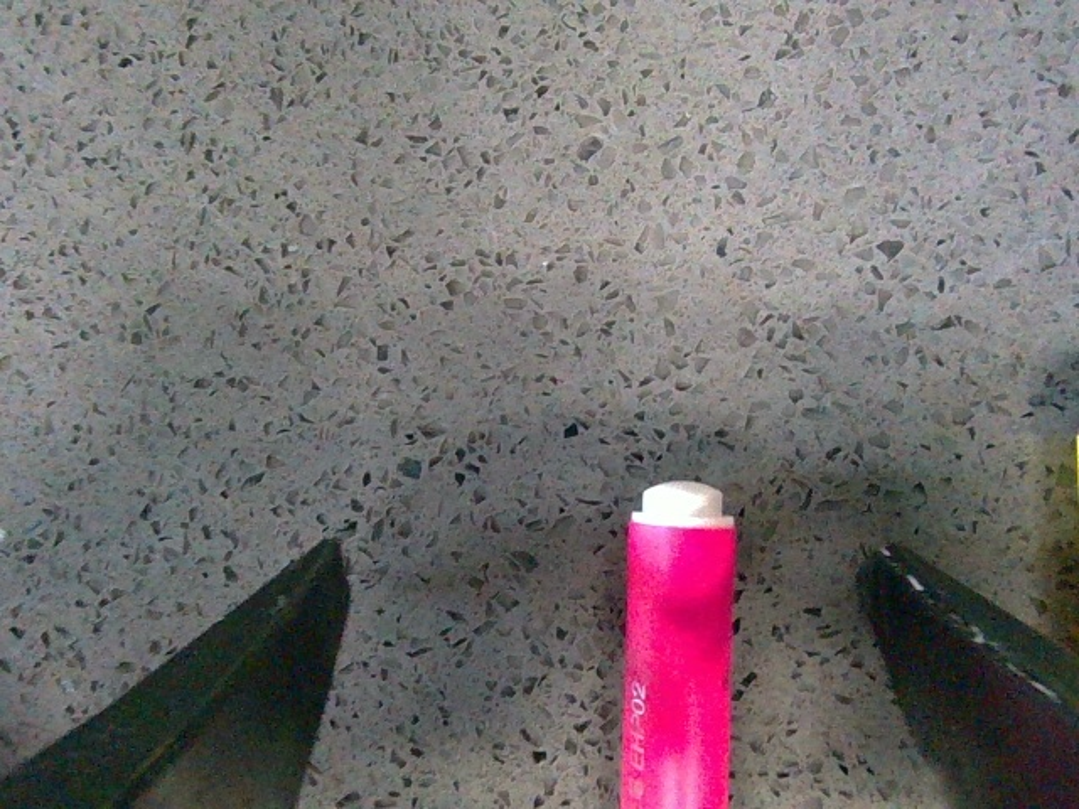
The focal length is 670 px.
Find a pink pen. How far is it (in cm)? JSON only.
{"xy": [676, 712], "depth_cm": 8.6}
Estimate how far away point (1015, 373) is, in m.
0.099
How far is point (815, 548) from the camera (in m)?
0.099
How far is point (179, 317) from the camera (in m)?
0.111
